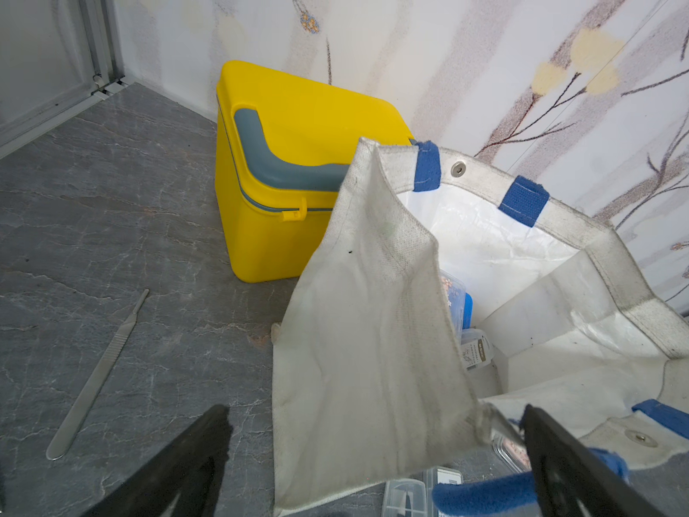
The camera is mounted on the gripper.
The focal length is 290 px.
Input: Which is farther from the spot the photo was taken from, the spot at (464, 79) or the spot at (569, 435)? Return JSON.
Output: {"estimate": "spot at (464, 79)"}
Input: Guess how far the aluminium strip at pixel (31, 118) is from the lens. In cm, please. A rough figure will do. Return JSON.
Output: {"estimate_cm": 36}
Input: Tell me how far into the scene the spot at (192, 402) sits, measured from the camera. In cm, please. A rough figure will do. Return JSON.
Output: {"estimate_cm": 26}
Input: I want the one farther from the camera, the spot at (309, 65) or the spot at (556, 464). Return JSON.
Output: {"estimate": "spot at (309, 65)"}
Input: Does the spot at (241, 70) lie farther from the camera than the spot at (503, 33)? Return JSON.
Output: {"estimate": false}
